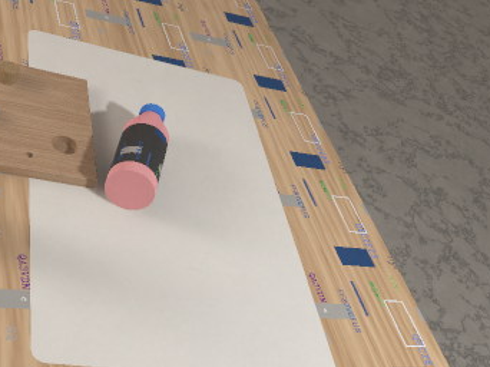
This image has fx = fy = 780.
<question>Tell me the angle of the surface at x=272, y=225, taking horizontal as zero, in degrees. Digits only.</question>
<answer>0</answer>
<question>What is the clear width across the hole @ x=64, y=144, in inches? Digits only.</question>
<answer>1.1</answer>
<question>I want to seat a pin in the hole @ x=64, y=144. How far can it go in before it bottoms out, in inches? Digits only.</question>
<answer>0.4</answer>
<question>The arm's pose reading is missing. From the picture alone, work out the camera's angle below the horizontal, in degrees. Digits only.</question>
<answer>36</answer>
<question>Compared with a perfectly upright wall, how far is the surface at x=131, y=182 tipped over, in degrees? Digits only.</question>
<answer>0</answer>
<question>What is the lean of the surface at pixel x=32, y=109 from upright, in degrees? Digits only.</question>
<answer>90</answer>
